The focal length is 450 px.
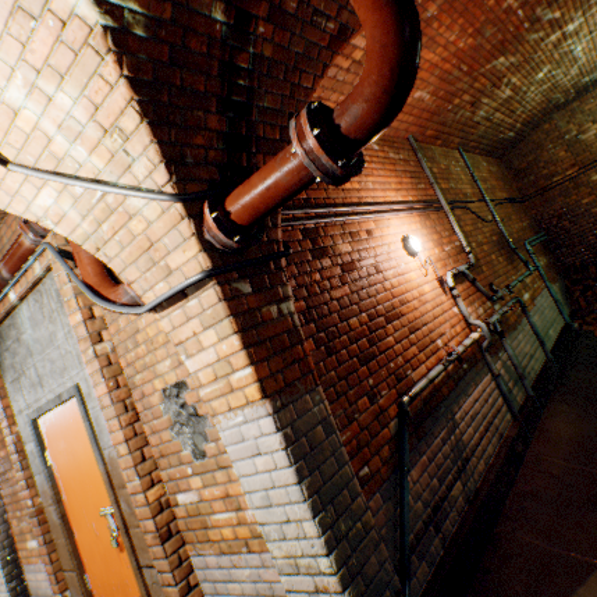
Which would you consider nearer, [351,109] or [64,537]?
[351,109]

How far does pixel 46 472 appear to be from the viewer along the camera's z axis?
463cm

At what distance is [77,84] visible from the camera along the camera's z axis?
6.57ft

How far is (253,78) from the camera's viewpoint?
2508 mm

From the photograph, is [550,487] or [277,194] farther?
[550,487]

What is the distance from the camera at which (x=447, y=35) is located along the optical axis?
4.40m

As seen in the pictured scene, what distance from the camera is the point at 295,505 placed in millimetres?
2439

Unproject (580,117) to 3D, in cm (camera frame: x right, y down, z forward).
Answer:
(629, -404, 940)

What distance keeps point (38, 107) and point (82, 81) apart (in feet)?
1.10

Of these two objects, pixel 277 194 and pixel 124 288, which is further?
pixel 124 288

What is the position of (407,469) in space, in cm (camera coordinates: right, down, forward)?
(77, 118, 323)

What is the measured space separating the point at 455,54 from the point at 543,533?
481 cm

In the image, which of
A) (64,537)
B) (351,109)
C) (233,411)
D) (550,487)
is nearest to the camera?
(351,109)

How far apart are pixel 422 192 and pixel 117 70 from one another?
4.69m

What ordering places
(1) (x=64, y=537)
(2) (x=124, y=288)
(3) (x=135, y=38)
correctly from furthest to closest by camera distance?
(1) (x=64, y=537) > (2) (x=124, y=288) > (3) (x=135, y=38)

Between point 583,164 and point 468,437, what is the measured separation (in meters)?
8.39

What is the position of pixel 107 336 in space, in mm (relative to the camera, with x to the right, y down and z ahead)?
(-1515, 281, 3635)

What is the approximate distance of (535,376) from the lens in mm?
6173

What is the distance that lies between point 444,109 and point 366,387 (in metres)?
4.56

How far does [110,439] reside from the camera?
12.4 ft

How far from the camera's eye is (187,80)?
2.17 meters

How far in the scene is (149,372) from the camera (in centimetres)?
341

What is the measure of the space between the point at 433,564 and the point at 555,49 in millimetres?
6761
